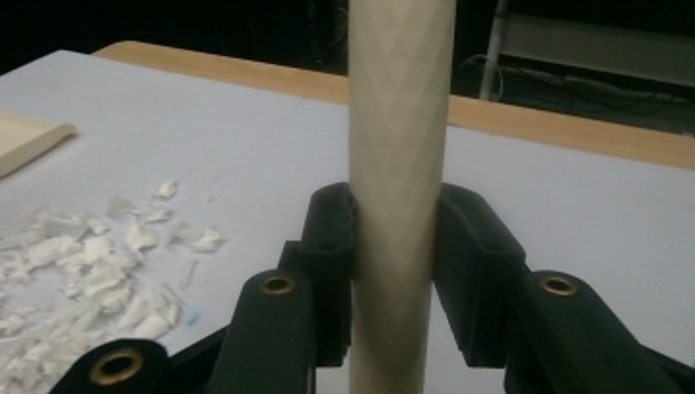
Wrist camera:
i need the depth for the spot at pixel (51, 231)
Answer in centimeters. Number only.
31.9
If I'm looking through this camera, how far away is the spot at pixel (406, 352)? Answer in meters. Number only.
0.105
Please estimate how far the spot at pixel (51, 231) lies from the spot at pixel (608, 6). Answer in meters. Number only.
1.576
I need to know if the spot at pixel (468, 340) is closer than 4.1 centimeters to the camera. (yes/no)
no
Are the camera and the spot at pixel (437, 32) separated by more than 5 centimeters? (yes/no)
yes
